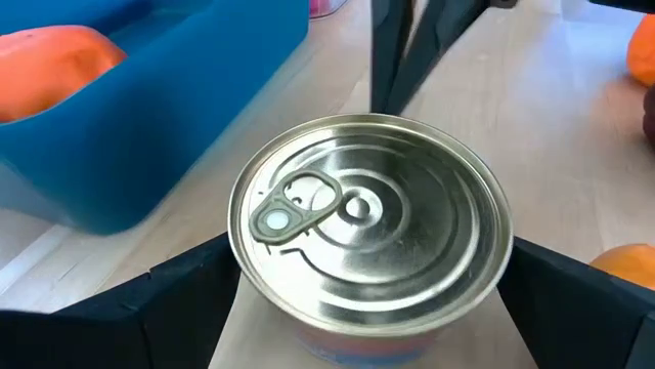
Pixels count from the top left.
To bring the tool in line with the blue bin at pixel <154, 122>, nudge it left.
Counting only the direction the gripper points, the blue bin at pixel <154, 122> is ahead of the jaw tips by 5.8 centimetres.
